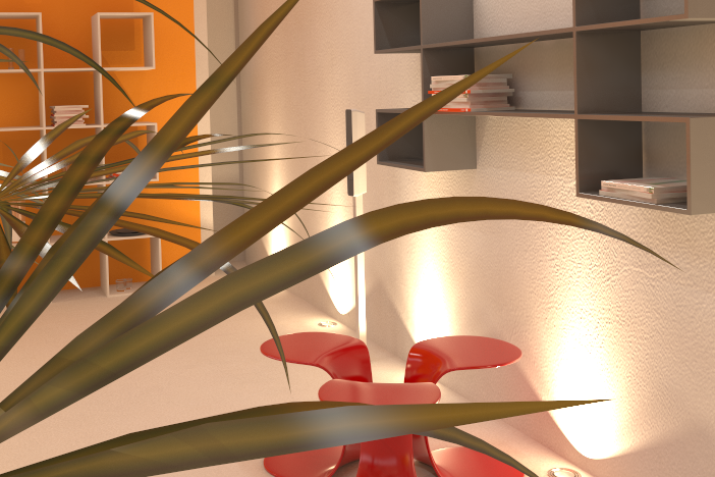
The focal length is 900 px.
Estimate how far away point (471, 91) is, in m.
3.660
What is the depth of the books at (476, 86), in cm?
367.9
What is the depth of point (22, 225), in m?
6.240
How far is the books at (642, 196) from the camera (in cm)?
271.9
